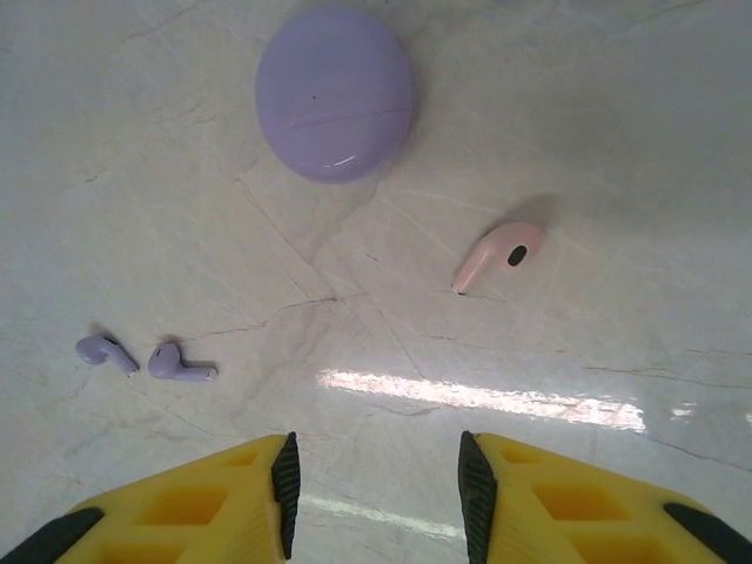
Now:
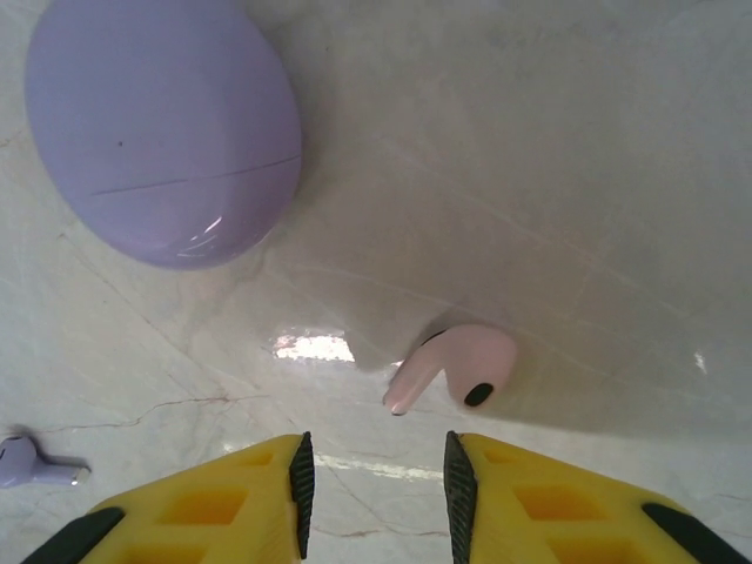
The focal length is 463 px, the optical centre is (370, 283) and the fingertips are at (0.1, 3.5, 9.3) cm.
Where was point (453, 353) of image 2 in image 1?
[500, 240]
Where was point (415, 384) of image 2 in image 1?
[474, 269]
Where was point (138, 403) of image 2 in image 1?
[267, 308]
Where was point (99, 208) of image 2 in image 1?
[288, 140]
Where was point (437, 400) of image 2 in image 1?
[488, 287]
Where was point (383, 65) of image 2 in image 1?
[464, 59]
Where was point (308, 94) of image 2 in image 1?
[417, 77]
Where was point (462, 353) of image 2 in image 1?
[506, 239]
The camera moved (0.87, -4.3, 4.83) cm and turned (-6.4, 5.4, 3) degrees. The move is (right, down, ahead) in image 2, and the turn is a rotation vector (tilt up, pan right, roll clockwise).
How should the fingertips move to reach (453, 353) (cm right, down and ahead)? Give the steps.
Same point in image 1: (500, 240)
Lens distortion: small
Corrected for the turn = (500, 240) rotated by (6.4, -5.4, -3) degrees = (452, 183)
Disparity in y = 183 − 353 = -170 px
Pixels from centre = 183 − 283 = -100 px
Depth = (focal length × move down − pixels from centre × move ahead) ÷ disparity = (463 × (-4.3) − (-100) × 4.83) ÷ (-170) = (-1990.9 − (-483)) ÷ (-170) = -1507.9 ÷ (-170) = 8.9 cm
Right of the camera = (x − centre x) × depth ÷ focal length = (453 − 370) × 8.9 ÷ 463 = 1.6 cm
Down from the camera = (y − centre y) × depth ÷ focal length = (353 − 283) × 8.9 ÷ 463 = 1.3 cm
From the fingertips = (right, down, depth) − fingertips = (1.6, 1.3, 8.9) − (0.1, 3.5, 9.3) = (1.5, -2.2, -0.4) cm
Between the fingers? no
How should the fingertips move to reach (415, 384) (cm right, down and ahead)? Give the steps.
Same point in image 1: (474, 269)
Lens distortion: small
Corrected for the turn = (474, 269) rotated by (6.4, -5.4, -3) degrees = (428, 213)
Disparity in y = 213 − 384 = -171 px
Pixels from centre = 213 − 283 = -70 px
Depth = (focal length × move down − pixels from centre × move ahead) ÷ disparity = (463 × (-4.3) − (-70) × 4.83) ÷ (-171) = (-1990.9 − (-338.1)) ÷ (-171) = -1652.8 ÷ (-171) = 9.7 cm
Right of the camera = (x − centre x) × depth ÷ focal length = (415 − 370) × 9.7 ÷ 463 = 0.9 cm
Down from the camera = (y − centre y) × depth ÷ focal length = (384 − 283) × 9.7 ÷ 463 = 2.1 cm
From the fingertips = (right, down, depth) − fingertips = (0.9, 2.1, 9.7) − (0.1, 3.5, 9.3) = (0.8, -1.4, 0.4) cm
Between the fingers? maybe
